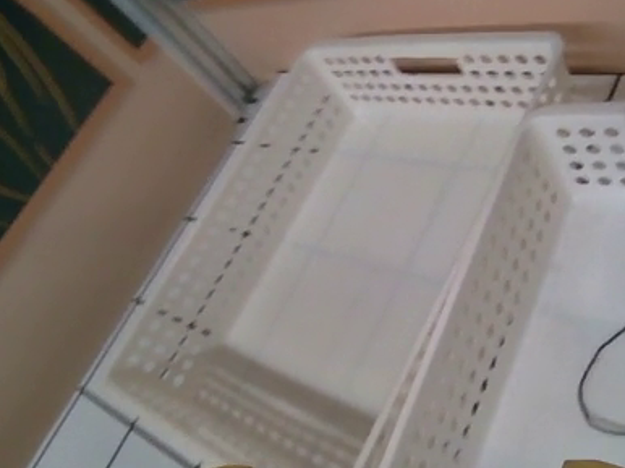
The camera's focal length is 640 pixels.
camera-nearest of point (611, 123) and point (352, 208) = Point (611, 123).
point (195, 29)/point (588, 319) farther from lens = Point (195, 29).
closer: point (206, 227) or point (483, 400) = Point (483, 400).
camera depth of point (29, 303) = 69 cm.
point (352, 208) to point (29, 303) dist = 36 cm.
